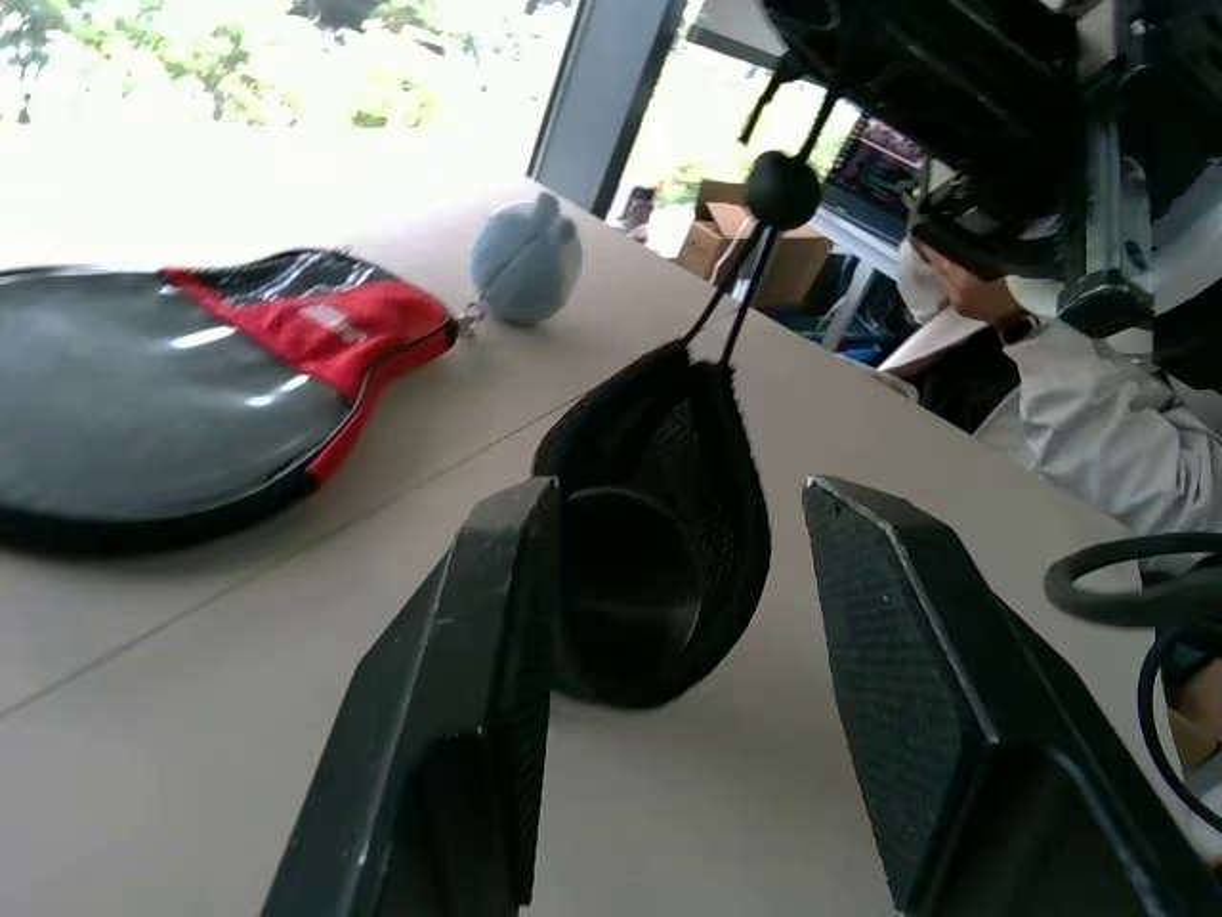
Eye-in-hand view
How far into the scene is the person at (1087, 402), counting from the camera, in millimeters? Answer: 736 millimeters
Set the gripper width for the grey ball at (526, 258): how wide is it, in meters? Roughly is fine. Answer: 0.08 meters
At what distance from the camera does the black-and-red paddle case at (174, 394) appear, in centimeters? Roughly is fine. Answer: 32 centimeters
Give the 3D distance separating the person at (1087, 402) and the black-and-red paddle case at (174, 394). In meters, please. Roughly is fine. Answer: 0.78 meters
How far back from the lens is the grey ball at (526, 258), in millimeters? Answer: 471 millimeters
